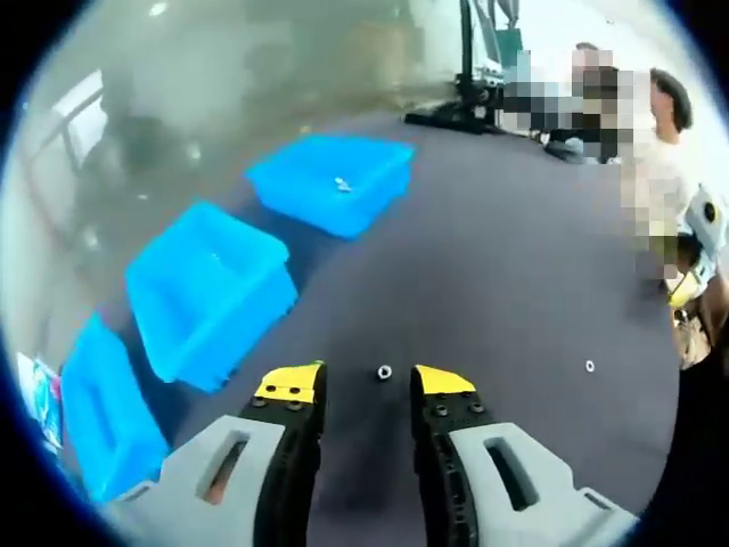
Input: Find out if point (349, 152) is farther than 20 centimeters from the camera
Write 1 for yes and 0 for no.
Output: 1
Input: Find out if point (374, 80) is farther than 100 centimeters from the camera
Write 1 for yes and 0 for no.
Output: 0
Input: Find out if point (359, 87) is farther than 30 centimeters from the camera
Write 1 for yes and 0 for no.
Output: 1
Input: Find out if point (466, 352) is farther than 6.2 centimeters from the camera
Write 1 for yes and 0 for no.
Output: 1
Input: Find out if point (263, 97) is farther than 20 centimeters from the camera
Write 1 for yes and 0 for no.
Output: 1
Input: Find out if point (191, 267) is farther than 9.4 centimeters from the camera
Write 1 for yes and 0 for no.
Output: 1
